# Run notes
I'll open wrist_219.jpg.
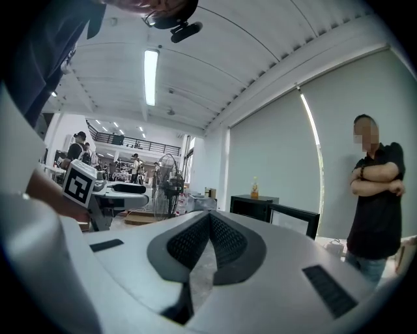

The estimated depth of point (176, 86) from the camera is 5.5 ft.
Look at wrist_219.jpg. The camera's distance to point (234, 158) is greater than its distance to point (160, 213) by 3.8 ft.
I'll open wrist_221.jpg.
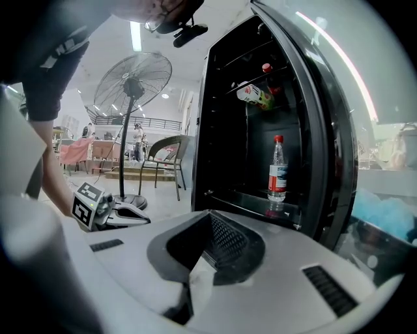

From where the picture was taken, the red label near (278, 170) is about 1.0 ft away.
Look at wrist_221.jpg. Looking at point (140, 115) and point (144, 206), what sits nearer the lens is point (144, 206).
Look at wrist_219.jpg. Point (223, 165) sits 7.7 ft from the camera.
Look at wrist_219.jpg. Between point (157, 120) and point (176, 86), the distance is 4.8 ft.
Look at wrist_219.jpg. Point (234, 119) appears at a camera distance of 7.1 ft.
